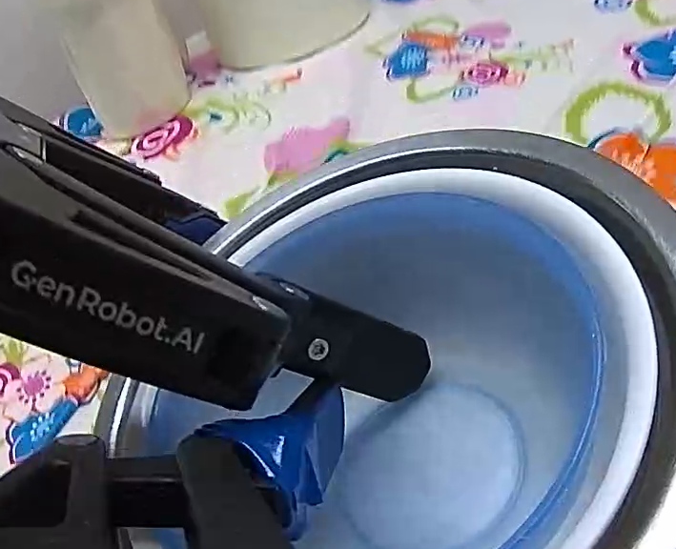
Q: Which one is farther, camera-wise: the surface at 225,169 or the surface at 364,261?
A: Probably the surface at 225,169.
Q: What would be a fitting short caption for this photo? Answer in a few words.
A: Black gripper reaching into nested bowls
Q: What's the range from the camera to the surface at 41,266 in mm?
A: Approximately 100 millimeters.
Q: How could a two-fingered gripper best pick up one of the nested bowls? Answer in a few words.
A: Pinch it by the rim
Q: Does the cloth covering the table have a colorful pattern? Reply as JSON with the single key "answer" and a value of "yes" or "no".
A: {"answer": "yes"}
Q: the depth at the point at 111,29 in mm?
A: Approximately 429 millimeters.
